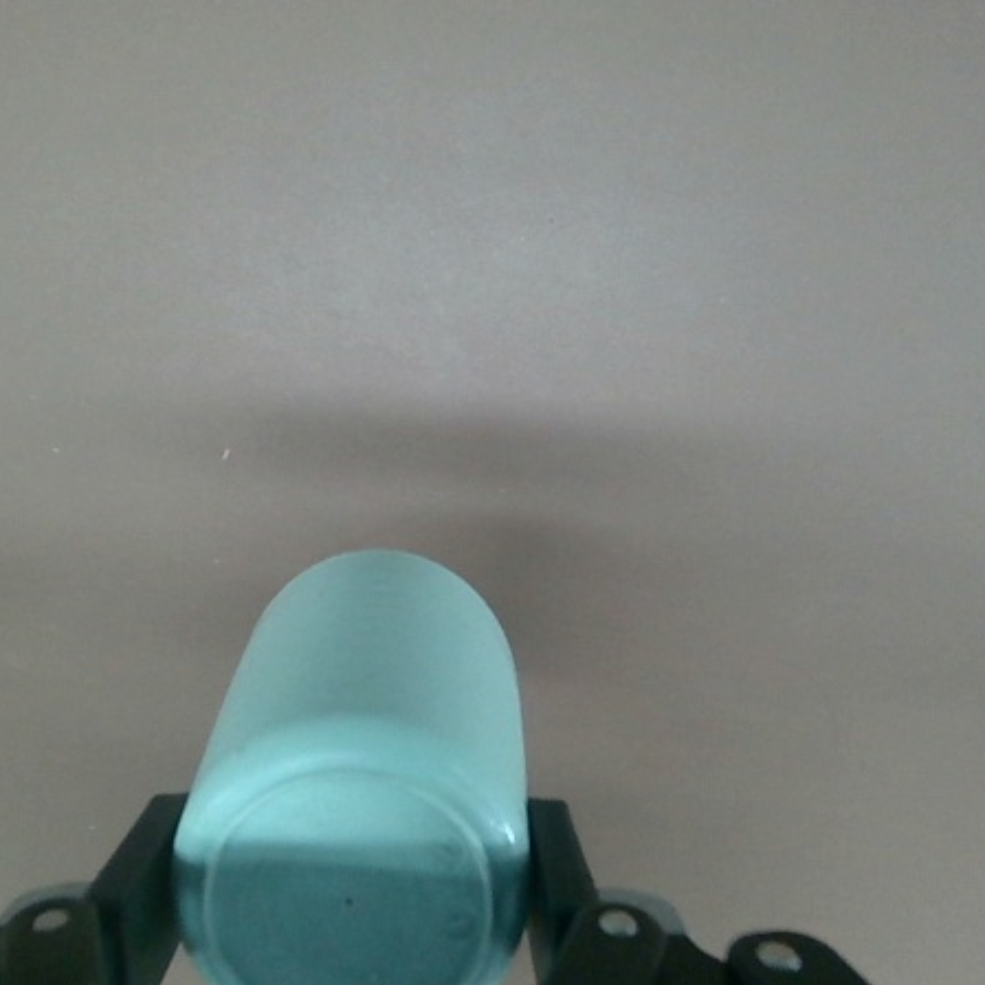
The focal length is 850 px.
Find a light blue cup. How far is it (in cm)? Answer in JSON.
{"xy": [355, 829], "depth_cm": 12.8}
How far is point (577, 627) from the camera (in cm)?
44.8
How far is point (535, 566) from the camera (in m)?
0.442
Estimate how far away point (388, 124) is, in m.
0.399
